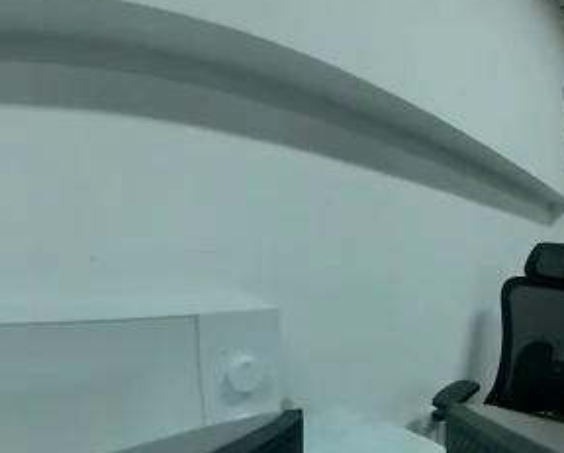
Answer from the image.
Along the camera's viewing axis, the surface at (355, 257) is 0.822 meters out.
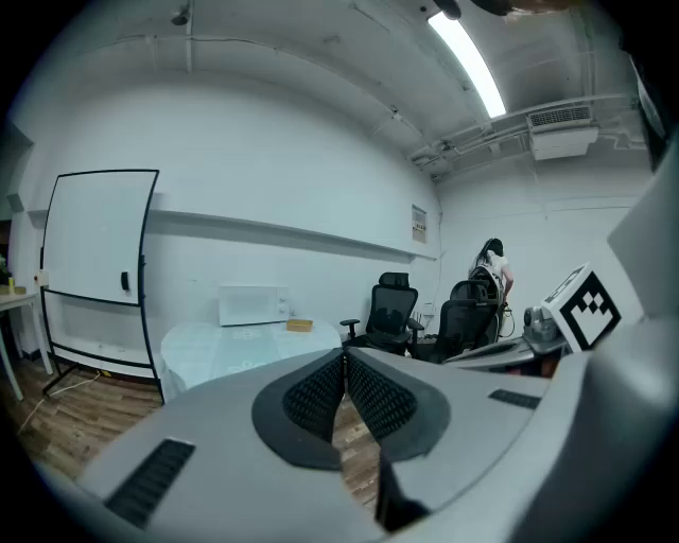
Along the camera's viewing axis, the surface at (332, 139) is 1.478 meters out.
